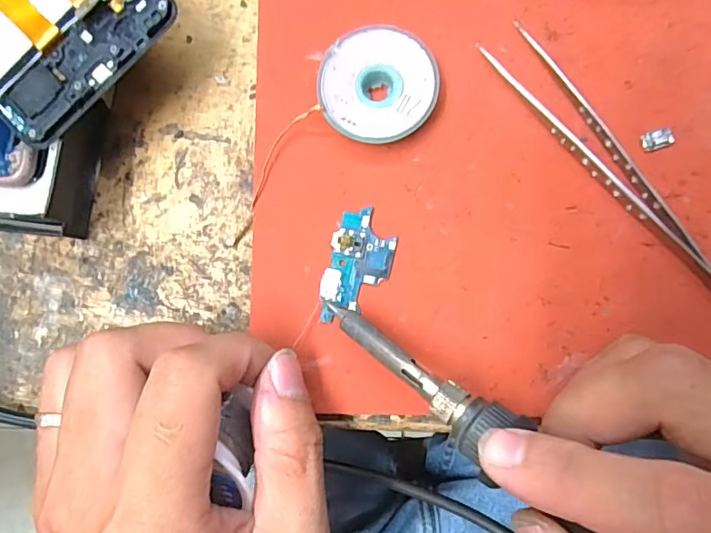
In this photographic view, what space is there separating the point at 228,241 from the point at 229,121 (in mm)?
51

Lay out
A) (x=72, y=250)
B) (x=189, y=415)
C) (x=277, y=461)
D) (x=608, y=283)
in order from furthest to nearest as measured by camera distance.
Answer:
(x=72, y=250), (x=608, y=283), (x=277, y=461), (x=189, y=415)

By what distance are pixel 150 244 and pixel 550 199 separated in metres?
0.162

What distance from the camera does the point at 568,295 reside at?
7.44 inches

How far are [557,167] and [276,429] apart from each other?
140 millimetres

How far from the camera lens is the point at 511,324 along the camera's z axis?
18.9 centimetres

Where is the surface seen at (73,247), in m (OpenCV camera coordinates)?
(-0.119, -0.008, 0.213)

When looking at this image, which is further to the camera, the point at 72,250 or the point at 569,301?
the point at 72,250

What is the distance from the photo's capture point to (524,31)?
7.78 inches

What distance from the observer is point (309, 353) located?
19.3cm

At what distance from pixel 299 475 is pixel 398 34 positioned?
6.33 inches

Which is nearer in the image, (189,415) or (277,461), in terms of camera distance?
(189,415)

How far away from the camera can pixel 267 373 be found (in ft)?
0.565

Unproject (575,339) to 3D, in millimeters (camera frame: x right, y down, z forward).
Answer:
(81, 27, 187)

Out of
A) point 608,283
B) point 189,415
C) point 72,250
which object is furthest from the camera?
point 72,250

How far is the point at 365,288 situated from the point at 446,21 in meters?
0.111

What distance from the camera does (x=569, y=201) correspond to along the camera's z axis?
0.192 meters

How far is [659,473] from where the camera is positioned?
4.59 inches

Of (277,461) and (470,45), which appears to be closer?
(277,461)

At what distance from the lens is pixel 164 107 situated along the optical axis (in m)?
0.214

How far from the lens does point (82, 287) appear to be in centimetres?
21.1

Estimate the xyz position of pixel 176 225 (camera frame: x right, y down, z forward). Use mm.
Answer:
(-75, -17, 211)

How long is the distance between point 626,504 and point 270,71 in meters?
0.189
